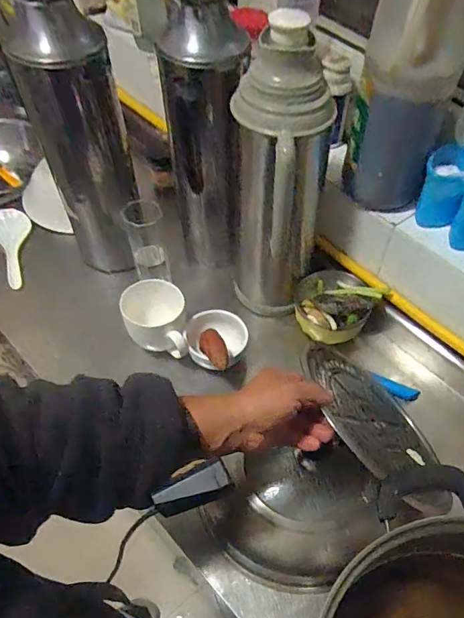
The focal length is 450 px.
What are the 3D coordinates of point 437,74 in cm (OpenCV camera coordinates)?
(24.4, -25.0, 60.2)

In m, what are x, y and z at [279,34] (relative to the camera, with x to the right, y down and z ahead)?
(0.058, -0.273, 0.592)

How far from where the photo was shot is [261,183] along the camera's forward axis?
69.4 cm

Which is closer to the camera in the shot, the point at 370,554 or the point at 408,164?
the point at 370,554

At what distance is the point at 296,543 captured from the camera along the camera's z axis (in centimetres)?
44.7

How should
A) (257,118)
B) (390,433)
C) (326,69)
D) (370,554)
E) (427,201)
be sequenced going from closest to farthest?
(370,554) → (390,433) → (257,118) → (427,201) → (326,69)

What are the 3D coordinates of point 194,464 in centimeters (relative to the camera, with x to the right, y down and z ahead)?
(-3.2, 14.0, 37.3)

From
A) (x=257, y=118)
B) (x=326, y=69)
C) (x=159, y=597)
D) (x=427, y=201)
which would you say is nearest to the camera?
(x=257, y=118)

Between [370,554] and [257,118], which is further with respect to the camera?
[257,118]

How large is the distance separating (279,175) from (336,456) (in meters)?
0.365

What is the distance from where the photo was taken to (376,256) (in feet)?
2.352

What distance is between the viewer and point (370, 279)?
0.737 m

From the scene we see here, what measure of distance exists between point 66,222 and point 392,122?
604 millimetres

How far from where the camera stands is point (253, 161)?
0.678m

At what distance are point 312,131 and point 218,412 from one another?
36.7cm

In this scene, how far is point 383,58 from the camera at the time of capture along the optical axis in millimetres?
616

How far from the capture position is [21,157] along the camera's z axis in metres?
1.201

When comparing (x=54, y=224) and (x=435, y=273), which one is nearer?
(x=435, y=273)

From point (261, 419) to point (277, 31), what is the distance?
1.394 feet

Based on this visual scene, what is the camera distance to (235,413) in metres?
0.405

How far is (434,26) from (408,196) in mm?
185

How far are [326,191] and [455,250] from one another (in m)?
0.204

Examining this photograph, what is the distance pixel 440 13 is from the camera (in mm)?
564
